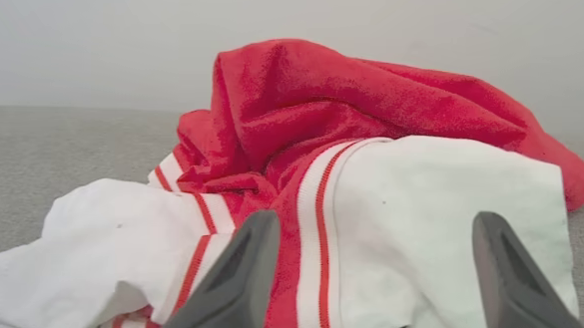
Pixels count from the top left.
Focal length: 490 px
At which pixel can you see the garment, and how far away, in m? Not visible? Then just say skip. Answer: (370, 200), 0.195m
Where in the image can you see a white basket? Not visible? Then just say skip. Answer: skip
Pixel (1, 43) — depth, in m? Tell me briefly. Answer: Depth: 0.715m.
